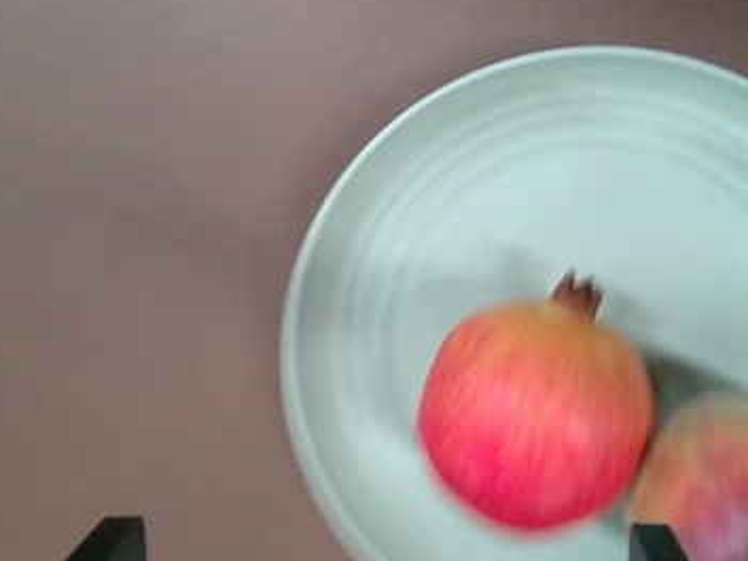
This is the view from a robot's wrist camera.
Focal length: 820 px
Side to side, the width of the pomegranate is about 7.9 cm.
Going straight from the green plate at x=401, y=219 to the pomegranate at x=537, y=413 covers 9.4 cm.
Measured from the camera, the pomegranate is 25.5 cm away.
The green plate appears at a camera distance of 30.9 cm.
